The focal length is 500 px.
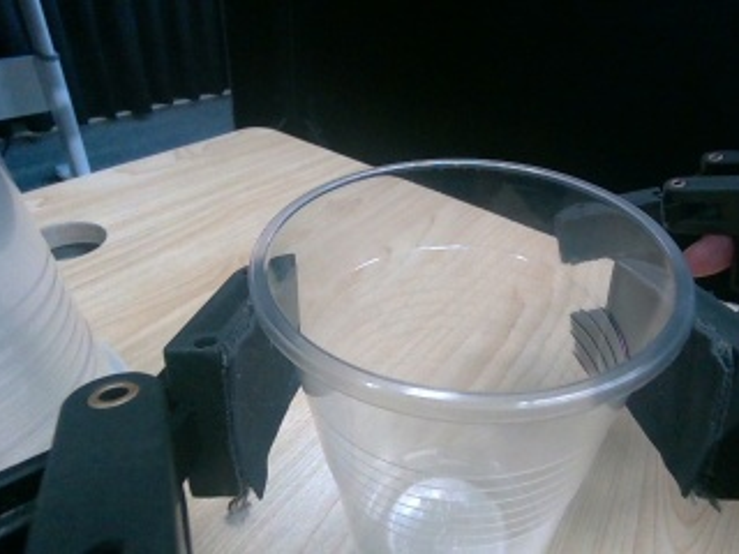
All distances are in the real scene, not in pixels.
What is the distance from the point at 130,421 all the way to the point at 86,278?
0.962ft

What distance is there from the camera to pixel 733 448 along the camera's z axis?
0.068 metres

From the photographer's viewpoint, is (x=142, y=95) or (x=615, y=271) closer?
(x=615, y=271)

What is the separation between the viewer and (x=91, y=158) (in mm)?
1848

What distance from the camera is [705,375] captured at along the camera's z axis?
67 mm

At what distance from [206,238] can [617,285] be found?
318mm

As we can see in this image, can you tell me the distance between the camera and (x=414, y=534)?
8.6 centimetres

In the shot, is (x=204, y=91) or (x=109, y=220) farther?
(x=204, y=91)

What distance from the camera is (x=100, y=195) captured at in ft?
1.334

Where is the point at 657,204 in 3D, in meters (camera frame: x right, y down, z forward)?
(0.112, -0.028, 0.187)

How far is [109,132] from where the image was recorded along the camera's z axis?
6.725 ft

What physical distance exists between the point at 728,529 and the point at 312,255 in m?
0.223

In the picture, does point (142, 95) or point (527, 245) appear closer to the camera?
point (527, 245)

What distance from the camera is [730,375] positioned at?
6.3cm

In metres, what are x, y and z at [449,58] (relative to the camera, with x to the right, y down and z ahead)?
(0.169, -0.459, 1.044)

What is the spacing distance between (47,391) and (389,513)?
7.3 cm

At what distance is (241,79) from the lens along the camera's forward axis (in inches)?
53.84
